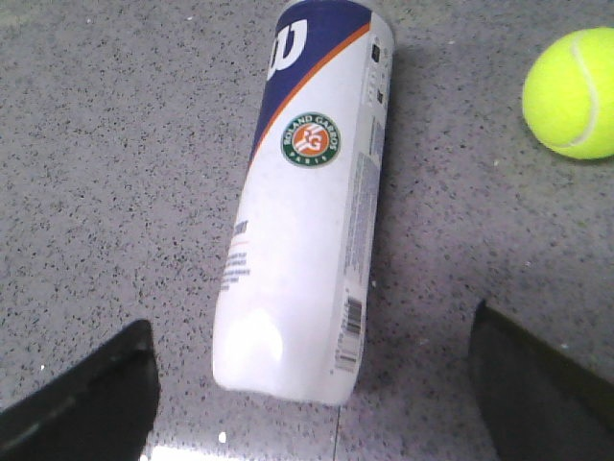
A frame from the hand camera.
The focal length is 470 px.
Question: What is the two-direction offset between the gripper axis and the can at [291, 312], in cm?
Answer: In the end effector's frame, pointing the fingers straight at the can at [291, 312] calls for a shift of 0.8 centimeters to the left and 3.2 centimeters down.

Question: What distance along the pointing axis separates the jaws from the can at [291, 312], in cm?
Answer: Something like 6.9 centimeters.

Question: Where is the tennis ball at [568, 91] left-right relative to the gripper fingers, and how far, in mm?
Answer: Roughly 124 millimeters to the right for the tennis ball at [568, 91].

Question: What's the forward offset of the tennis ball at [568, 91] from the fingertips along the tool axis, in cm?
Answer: Approx. 13.3 centimeters.

